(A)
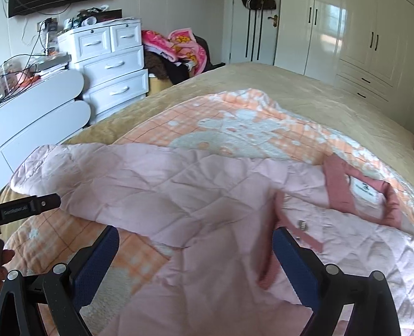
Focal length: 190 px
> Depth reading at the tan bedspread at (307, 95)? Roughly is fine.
roughly 82 cm
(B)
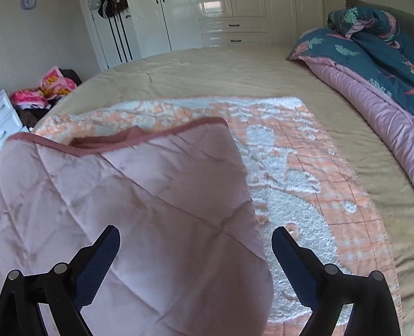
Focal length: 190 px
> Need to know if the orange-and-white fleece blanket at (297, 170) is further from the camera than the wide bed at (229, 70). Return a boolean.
false
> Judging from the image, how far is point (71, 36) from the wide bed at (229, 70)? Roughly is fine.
roughly 271 cm
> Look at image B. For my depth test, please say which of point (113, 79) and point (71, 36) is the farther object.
point (71, 36)
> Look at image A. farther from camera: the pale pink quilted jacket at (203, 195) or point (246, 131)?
point (246, 131)
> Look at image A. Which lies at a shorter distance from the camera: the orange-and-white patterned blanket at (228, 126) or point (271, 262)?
point (271, 262)
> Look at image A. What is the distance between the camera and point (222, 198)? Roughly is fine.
roughly 27 cm
